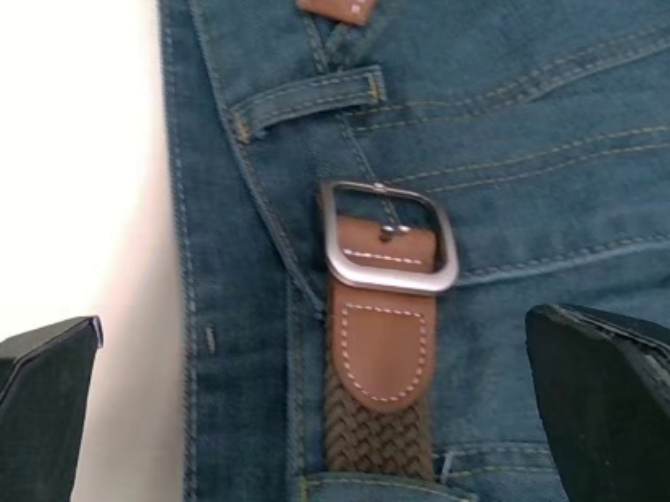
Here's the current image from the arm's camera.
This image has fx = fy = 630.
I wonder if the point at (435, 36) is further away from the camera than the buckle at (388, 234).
Yep
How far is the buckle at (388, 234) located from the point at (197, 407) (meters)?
0.077 meters
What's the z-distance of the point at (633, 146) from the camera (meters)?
0.225 meters
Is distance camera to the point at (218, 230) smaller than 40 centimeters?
Yep
